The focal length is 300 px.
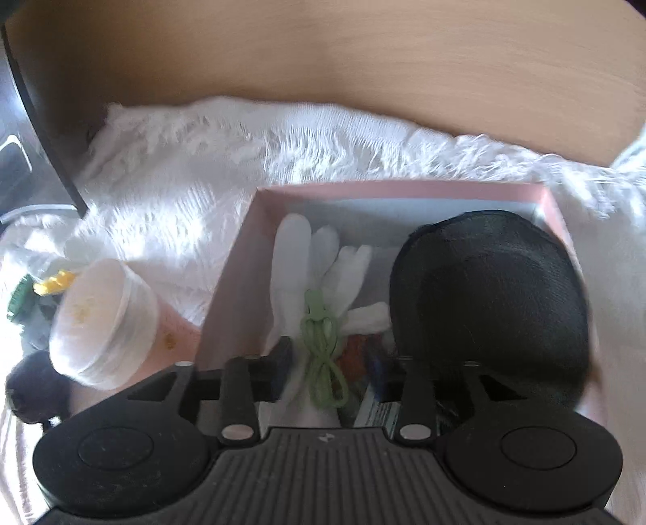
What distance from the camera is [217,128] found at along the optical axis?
8.86 inches

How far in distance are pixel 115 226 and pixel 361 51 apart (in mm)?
295

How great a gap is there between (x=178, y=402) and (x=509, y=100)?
25.4cm

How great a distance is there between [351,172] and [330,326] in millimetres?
111

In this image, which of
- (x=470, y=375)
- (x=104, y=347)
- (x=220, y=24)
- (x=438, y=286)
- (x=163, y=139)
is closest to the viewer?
(x=470, y=375)

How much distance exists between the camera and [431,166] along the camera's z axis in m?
0.182

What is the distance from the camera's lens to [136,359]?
0.126 m

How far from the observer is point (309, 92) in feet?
0.714

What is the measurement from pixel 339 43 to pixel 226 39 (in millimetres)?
98

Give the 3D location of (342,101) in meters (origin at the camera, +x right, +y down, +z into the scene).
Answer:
(0.011, -0.140, 0.217)

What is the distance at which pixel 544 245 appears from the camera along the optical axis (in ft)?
0.397

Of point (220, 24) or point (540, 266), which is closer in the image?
point (540, 266)

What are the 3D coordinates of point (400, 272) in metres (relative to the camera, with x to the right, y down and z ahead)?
(0.039, -0.001, 0.160)

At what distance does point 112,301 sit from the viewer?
121mm

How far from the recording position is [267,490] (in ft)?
0.133

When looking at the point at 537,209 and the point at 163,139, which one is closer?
the point at 537,209

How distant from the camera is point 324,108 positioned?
0.673 ft

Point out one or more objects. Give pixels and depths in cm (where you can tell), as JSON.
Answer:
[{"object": "pink box", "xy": [230, 283], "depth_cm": 16.3}, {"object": "green looped cord", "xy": [323, 351]}, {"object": "cork-lidded jar", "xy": [101, 319], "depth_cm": 11.6}, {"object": "black padded eye mask", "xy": [493, 307]}, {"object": "white glove", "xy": [319, 259]}]
